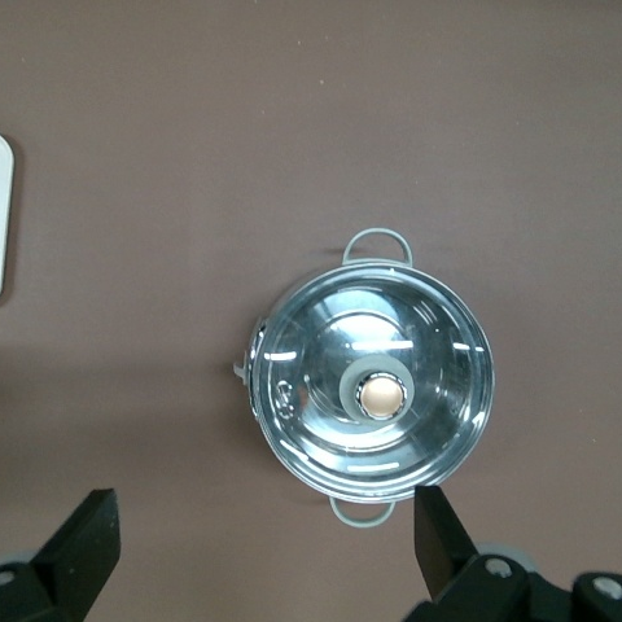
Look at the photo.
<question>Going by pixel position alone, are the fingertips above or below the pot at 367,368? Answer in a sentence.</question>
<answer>In the picture, the fingertips are below the pot at 367,368.</answer>
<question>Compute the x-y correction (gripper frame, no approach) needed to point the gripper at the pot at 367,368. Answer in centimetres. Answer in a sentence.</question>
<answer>Aligning the claw with the pot at 367,368 in the gripper frame takes 7.6cm right and 2.7cm down.</answer>
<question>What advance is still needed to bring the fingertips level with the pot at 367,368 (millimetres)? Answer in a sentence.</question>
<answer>Along where the gripper points, the separation between its tips and the pot at 367,368 is 299mm.</answer>
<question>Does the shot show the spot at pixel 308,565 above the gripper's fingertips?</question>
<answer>No.</answer>
